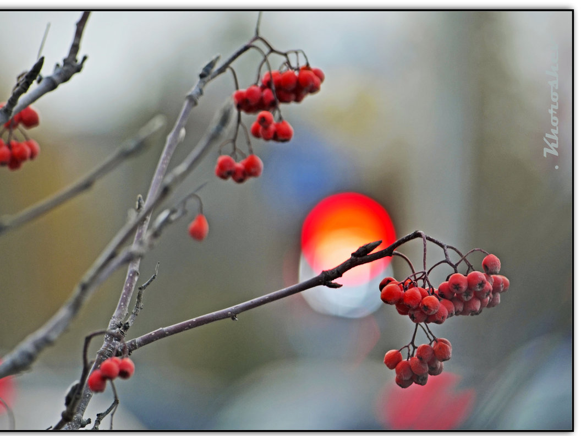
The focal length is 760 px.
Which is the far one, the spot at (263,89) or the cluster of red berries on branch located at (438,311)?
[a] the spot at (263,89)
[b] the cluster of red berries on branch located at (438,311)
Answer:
[a]
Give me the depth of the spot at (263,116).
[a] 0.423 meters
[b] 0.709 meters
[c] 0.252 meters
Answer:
[a]
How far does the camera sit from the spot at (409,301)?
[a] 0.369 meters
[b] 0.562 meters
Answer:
[a]
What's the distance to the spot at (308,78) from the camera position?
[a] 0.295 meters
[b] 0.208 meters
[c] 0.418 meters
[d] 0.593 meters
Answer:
[c]
